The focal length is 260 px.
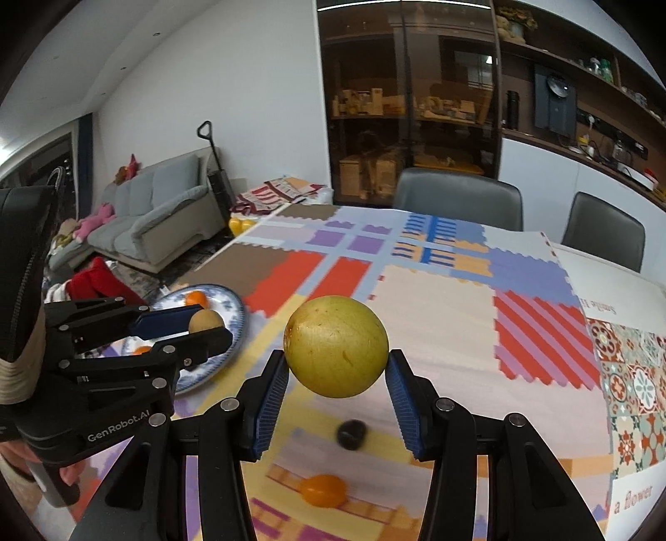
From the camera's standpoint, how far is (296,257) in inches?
18.71

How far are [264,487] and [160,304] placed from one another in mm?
343

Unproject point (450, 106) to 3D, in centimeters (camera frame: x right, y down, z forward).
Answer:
(57.4, -91.9, 97.2)

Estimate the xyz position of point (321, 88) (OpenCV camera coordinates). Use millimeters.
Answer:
(-74, -967, 977)

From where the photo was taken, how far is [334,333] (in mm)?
99

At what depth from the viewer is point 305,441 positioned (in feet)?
0.691

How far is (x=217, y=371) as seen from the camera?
0.265 meters

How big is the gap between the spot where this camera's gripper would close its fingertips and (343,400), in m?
0.141

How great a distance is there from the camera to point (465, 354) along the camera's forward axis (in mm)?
275

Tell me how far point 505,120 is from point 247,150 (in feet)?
5.649

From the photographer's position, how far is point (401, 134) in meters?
1.053

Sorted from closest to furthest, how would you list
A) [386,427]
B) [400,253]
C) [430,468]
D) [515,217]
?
[430,468] < [386,427] < [400,253] < [515,217]

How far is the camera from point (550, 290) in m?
0.347

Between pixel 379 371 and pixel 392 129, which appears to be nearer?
pixel 379 371

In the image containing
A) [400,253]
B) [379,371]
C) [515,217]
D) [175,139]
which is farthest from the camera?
[175,139]

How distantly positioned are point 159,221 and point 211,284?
1568 mm

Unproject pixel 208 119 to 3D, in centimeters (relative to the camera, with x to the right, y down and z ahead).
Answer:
(-106.4, -138.7, 158.8)

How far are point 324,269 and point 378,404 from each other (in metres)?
0.253

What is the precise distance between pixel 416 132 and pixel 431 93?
30.4 cm

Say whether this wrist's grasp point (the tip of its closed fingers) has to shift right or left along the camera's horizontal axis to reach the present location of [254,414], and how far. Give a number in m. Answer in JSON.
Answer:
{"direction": "left", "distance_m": 0.028}

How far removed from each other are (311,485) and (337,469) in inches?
1.43

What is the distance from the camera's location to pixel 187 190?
1.679m

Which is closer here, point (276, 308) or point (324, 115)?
point (276, 308)

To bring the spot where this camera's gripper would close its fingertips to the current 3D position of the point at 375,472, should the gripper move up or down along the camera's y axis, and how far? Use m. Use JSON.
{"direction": "down", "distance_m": 0.127}

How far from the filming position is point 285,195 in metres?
1.440

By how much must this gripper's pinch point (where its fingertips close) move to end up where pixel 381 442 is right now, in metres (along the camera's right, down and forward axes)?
(0.041, 0.108, 0.076)

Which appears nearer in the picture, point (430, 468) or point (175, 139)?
point (430, 468)
